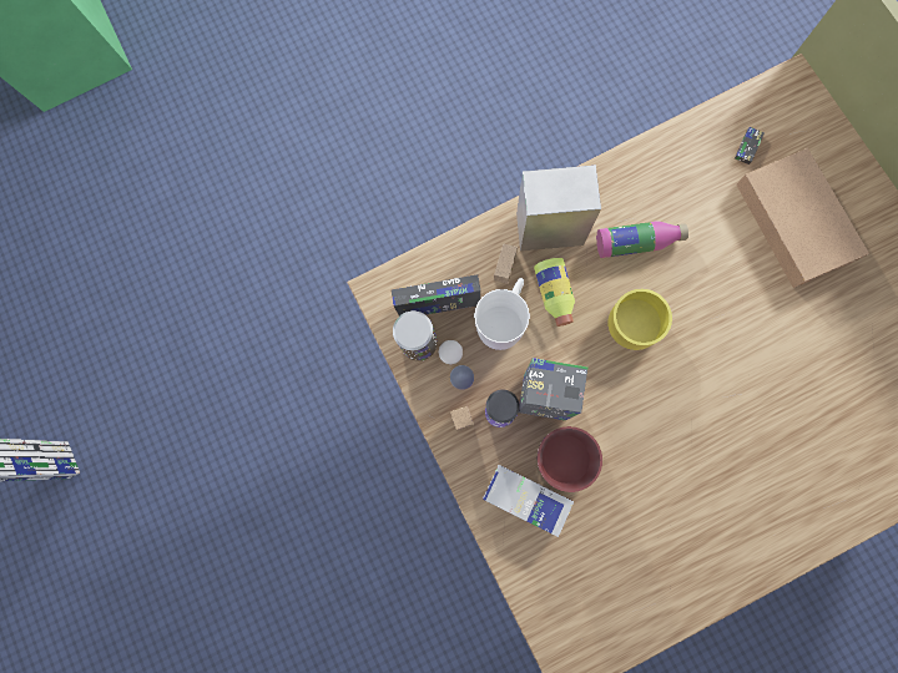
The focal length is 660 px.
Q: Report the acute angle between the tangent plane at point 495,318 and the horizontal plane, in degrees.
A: 0
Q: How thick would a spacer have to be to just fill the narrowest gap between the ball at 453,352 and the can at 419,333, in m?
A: 0.007
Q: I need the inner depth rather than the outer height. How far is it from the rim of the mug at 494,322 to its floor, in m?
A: 0.099
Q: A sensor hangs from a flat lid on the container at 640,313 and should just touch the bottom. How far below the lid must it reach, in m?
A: 0.052
